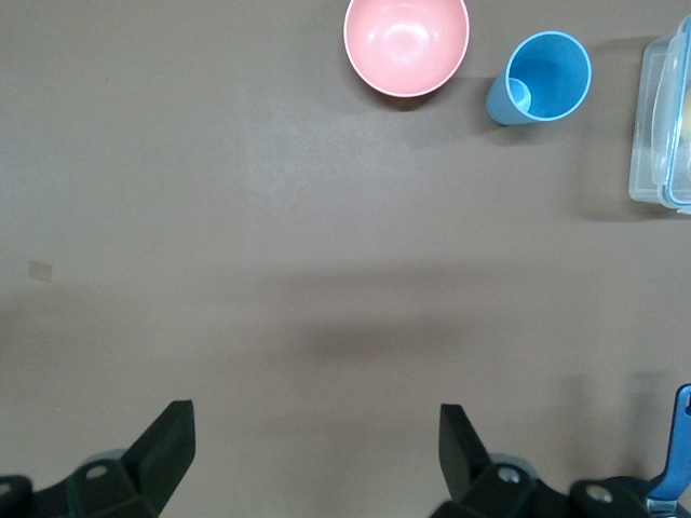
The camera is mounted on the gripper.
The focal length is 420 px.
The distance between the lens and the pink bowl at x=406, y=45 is 49cm.
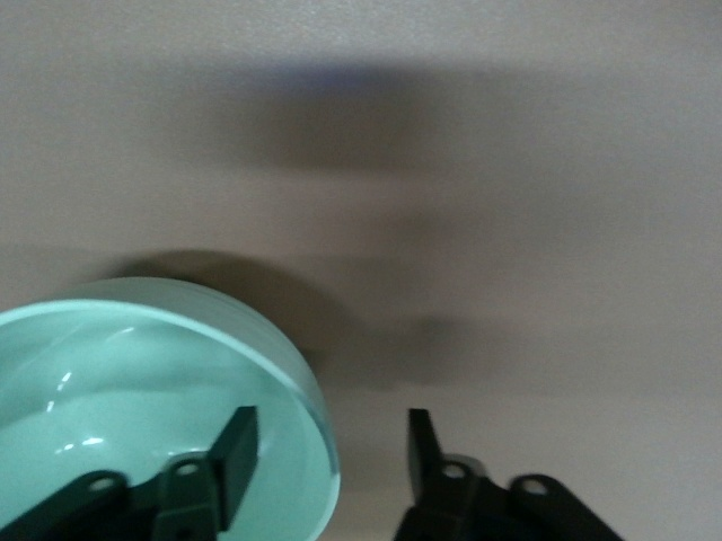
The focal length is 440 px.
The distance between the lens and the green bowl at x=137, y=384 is 18cm.
